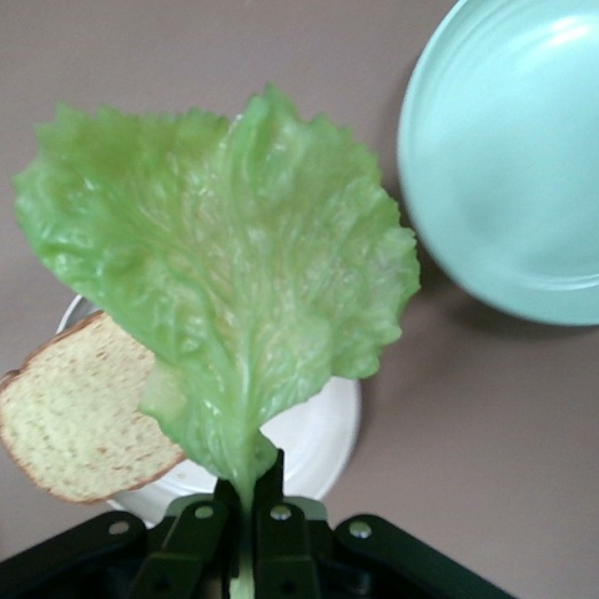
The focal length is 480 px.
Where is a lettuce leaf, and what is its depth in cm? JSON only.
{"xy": [222, 288], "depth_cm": 12.5}
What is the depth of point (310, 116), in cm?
28.9
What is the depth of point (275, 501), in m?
0.123
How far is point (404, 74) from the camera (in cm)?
27.8
